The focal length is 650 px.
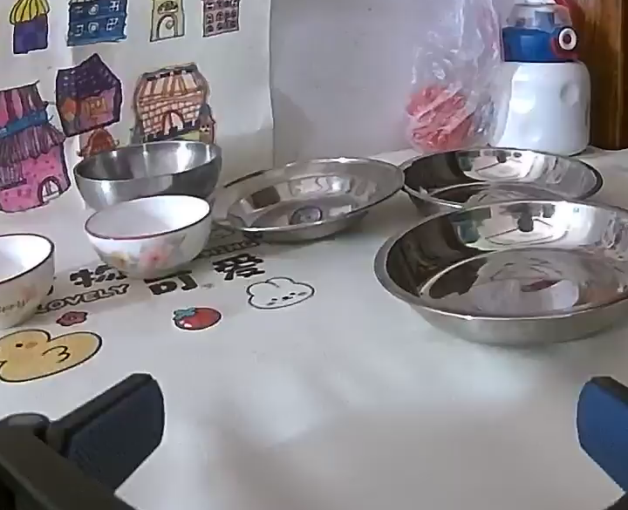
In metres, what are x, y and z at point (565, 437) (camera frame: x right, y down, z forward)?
(0.116, 0.087, 0.281)

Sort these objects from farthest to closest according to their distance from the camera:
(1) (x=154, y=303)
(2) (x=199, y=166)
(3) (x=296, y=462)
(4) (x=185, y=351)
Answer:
(2) (x=199, y=166)
(1) (x=154, y=303)
(4) (x=185, y=351)
(3) (x=296, y=462)

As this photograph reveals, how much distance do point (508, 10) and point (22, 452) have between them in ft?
2.176

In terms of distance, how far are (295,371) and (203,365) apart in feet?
0.171

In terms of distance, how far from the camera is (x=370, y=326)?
1.271ft

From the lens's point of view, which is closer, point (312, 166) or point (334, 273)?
point (334, 273)

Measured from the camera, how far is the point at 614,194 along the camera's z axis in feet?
1.799

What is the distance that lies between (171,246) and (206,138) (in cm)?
21.5

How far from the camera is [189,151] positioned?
1.931 feet

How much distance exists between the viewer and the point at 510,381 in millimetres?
326

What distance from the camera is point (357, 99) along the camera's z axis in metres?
0.686

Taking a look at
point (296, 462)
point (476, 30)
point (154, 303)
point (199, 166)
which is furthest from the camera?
point (476, 30)

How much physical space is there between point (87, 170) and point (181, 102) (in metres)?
0.113

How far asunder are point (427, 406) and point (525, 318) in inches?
2.68

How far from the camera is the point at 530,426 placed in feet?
0.956

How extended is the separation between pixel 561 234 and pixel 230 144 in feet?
1.110

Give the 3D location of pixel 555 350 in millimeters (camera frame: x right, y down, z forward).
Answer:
(134, 55, 344)

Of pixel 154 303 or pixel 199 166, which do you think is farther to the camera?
pixel 199 166

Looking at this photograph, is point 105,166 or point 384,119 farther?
point 384,119

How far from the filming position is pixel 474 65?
615 millimetres

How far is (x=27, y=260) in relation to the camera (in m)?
0.430

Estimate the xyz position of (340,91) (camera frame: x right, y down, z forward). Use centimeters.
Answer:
(2.7, -17.2, 67.4)

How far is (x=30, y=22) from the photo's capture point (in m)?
0.511
